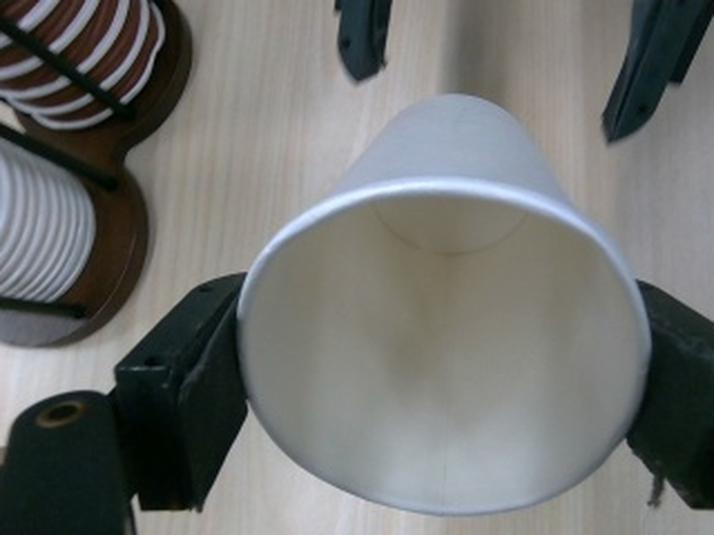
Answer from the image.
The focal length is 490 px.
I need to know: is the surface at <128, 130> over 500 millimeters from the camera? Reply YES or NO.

NO

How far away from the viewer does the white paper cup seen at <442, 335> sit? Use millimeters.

Approx. 123 millimeters

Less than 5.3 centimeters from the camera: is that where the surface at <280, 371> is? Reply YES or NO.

NO

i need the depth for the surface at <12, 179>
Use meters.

Approx. 0.201 meters

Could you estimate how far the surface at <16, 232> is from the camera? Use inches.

Approx. 7.9 inches

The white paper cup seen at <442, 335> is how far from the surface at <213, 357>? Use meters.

Approx. 0.065 meters

